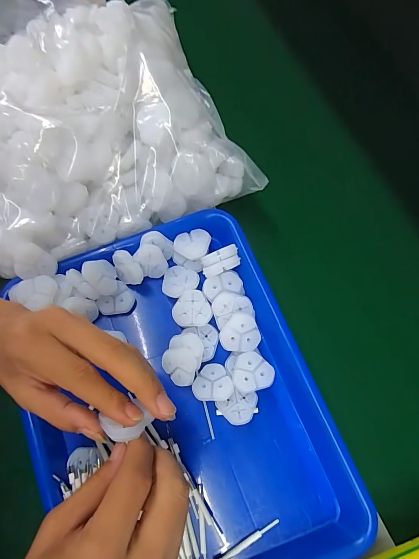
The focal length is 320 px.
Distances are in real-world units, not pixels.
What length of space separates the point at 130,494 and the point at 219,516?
0.147m

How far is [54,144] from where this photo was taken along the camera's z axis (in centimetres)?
30.7

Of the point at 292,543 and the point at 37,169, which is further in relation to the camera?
the point at 37,169

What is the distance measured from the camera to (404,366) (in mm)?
670

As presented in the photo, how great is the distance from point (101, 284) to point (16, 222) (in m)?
0.090

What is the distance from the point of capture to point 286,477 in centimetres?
25.6

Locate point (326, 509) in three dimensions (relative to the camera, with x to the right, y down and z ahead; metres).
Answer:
(0.101, 0.200, 0.244)

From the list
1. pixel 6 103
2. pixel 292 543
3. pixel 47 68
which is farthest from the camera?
pixel 47 68

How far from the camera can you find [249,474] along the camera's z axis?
25.8 centimetres

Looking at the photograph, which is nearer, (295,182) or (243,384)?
(243,384)

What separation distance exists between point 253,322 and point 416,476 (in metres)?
0.602

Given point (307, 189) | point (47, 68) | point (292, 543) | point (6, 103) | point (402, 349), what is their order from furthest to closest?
1. point (307, 189)
2. point (402, 349)
3. point (47, 68)
4. point (6, 103)
5. point (292, 543)

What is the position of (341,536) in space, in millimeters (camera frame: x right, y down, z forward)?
(106, 207, 222)

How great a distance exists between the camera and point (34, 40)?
1.091 feet

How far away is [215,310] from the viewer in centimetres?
30.3

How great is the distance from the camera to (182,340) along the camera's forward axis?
285mm

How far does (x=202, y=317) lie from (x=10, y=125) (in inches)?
9.00

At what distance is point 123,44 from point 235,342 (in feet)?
0.964

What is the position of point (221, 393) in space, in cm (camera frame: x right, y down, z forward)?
(1.0, 10.5, 27.1)

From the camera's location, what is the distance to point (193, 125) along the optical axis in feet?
1.165

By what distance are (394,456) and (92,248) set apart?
0.706m

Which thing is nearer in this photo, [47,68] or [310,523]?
[310,523]

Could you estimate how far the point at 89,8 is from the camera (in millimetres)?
358
